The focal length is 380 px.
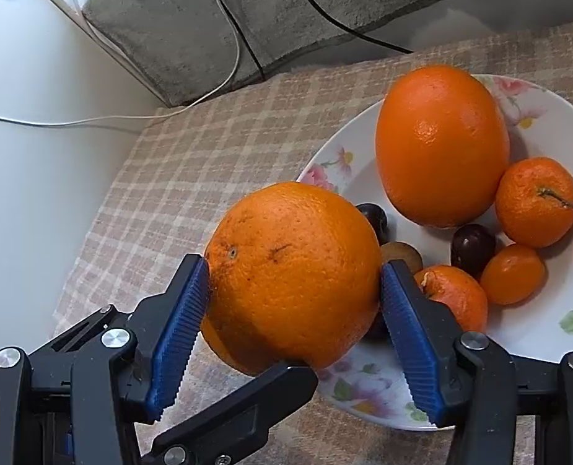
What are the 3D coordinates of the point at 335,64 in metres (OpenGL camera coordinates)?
(0.046, 0.155, -0.327)

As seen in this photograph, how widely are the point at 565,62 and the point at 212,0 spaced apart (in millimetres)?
311

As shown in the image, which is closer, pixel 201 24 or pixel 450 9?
pixel 450 9

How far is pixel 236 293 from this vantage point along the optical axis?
11.4 centimetres

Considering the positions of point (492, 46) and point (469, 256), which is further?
point (492, 46)

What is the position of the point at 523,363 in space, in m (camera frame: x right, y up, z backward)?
(0.055, -0.034, -0.074)

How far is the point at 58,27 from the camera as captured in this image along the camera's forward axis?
1.302 feet

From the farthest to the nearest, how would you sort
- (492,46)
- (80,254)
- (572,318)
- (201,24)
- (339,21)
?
1. (80,254)
2. (201,24)
3. (339,21)
4. (492,46)
5. (572,318)

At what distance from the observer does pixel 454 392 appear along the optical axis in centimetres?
6.8

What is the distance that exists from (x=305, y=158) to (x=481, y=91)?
0.160m

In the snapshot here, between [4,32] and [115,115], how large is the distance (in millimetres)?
207

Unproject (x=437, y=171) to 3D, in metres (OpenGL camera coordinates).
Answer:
(0.061, 0.023, -0.145)

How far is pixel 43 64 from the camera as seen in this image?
0.394 meters

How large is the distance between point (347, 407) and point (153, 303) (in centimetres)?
9.3

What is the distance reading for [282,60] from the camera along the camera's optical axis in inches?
14.13

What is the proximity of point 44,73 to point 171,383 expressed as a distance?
19.43 inches

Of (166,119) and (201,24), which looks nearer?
(201,24)

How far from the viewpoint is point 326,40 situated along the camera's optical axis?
0.312 meters

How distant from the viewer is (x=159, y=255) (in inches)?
13.50

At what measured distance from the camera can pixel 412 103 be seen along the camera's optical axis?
0.491ft

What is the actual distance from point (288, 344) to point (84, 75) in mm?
495

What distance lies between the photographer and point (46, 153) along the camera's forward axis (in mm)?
421

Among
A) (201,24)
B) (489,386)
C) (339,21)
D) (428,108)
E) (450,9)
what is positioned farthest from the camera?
(201,24)
